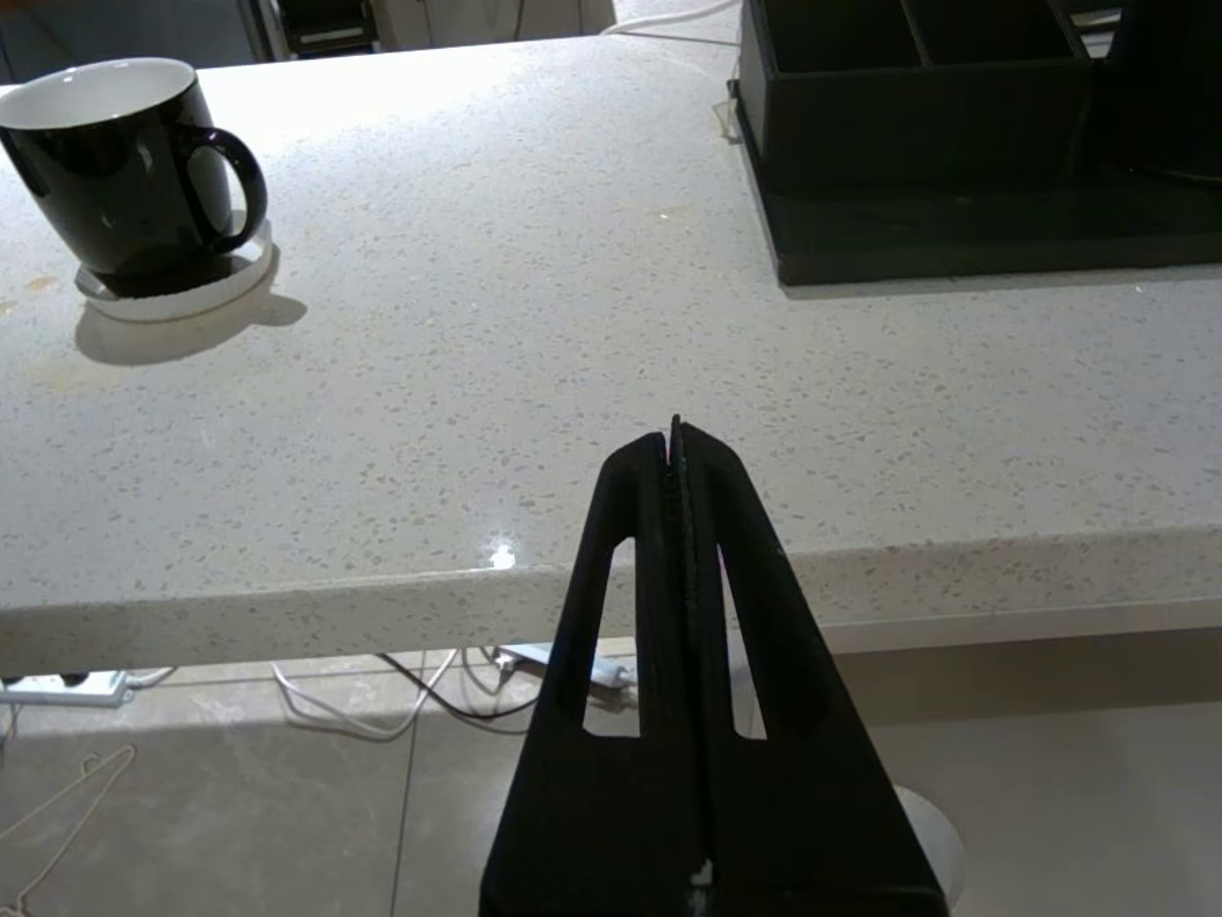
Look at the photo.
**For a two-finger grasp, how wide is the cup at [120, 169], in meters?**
0.086 meters

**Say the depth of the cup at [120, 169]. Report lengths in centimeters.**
38.1 centimeters

